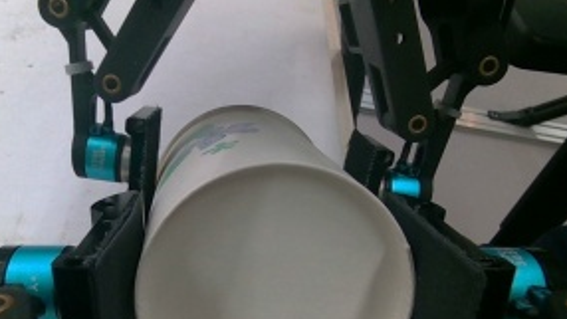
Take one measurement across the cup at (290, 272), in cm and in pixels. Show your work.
Real size ≈ 5.0 cm
Opposite edges: (146, 238), (411, 302)
Size in pixels = √((411 - 146)² + (302 - 238)²) = 273 px
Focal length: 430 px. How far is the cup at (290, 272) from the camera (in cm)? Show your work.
Distance = focal length × real size / size in pixels = 430 × 5.0 / 273 = 7.9 cm
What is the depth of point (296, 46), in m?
0.304
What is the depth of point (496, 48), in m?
0.112
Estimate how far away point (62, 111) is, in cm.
25.0
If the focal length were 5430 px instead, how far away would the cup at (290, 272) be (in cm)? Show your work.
Distance = focal length × real size / size in pixels = 5430 × 5.0 / 273 = 99.5 cm
